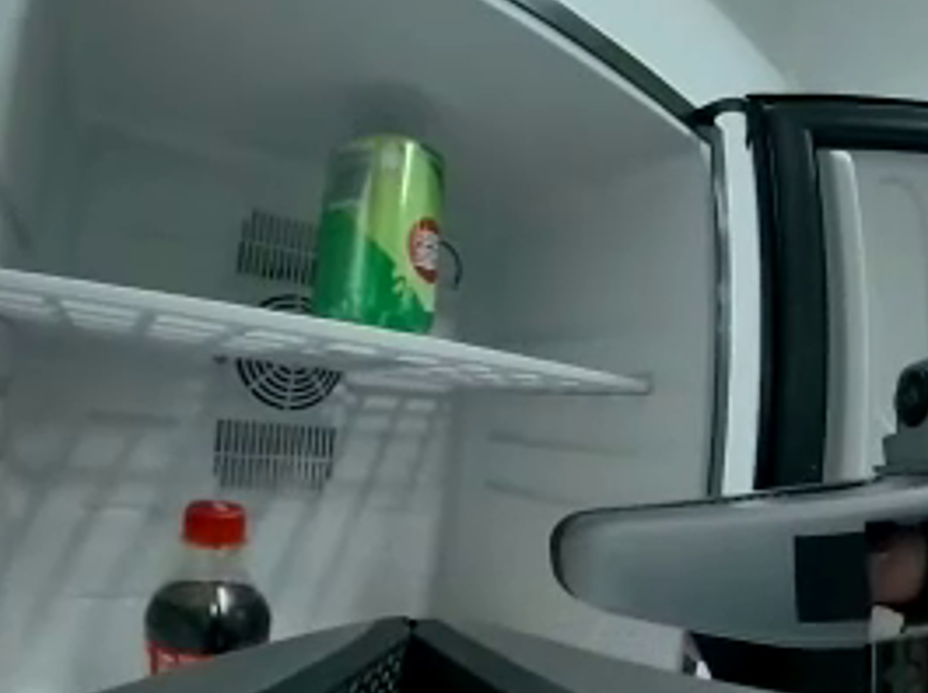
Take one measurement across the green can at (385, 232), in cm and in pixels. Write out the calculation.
True size ≈ 5.9 cm
Endpoints: (320, 226), (438, 237)
Size in pixels = √((438 − 320)² + (237 − 226)²) = 119 px
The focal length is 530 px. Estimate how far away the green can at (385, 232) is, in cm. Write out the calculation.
Depth = focal length × true size / size in pixels = 530 × 5.9 / 119 = 26.3 cm
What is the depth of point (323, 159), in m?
0.349
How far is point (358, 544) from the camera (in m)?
0.393
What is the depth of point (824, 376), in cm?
23.3
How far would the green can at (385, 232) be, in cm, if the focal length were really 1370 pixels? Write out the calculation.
Depth = focal length × true size / size in pixels = 1370 × 5.9 / 119 = 67.9 cm
